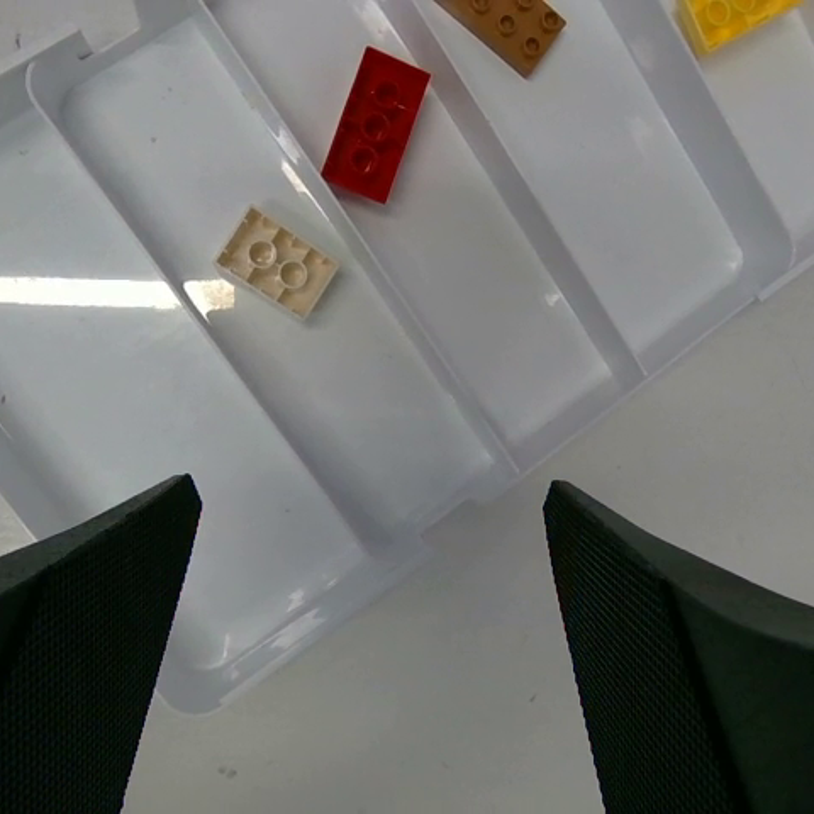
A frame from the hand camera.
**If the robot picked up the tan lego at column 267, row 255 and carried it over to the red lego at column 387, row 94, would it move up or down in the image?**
up

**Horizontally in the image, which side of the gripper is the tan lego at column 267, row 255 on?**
left

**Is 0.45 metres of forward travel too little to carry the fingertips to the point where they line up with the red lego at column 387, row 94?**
no

